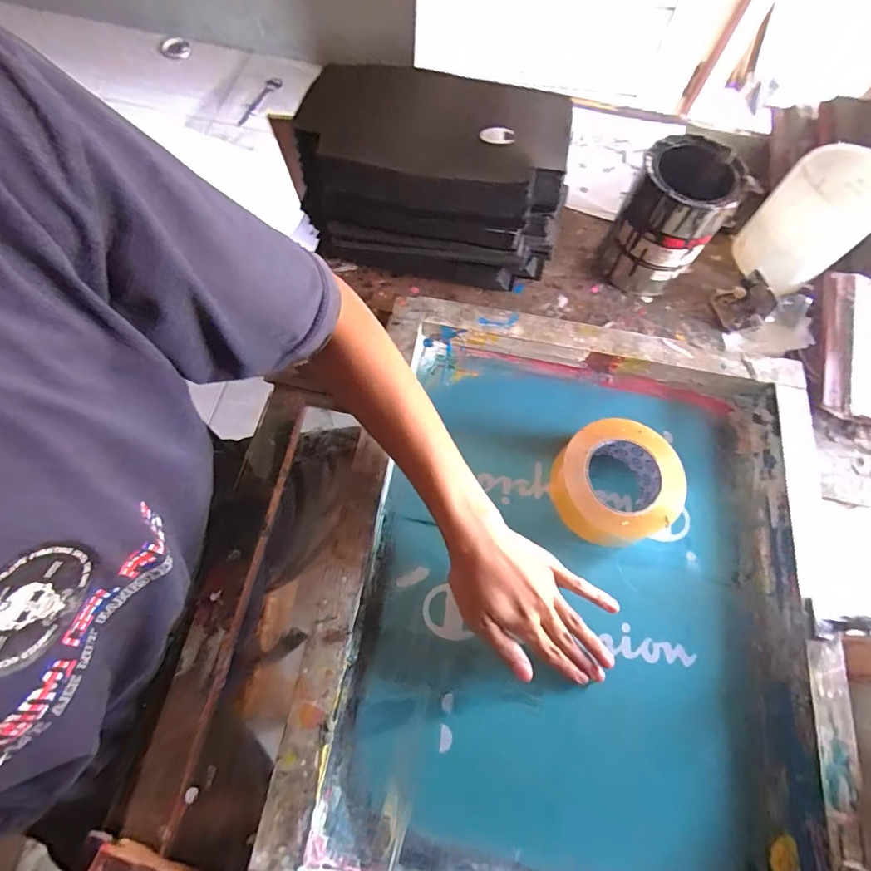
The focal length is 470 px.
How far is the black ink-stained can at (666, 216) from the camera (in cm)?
56.7
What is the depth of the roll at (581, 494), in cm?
48.7
